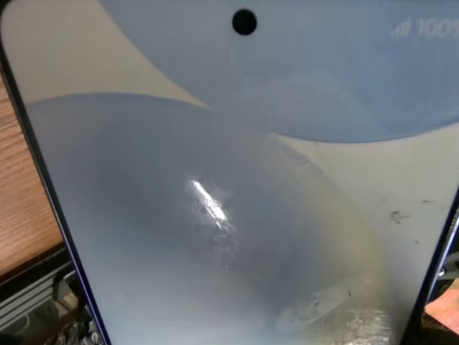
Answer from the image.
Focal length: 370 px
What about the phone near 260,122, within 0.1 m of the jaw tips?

Yes

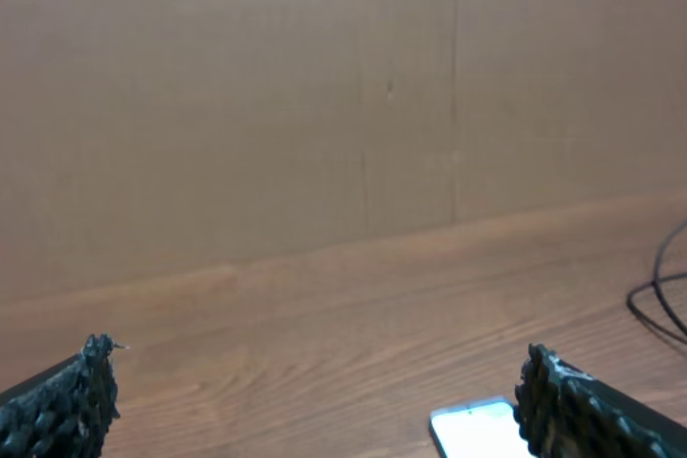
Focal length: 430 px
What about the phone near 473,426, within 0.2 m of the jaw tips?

No

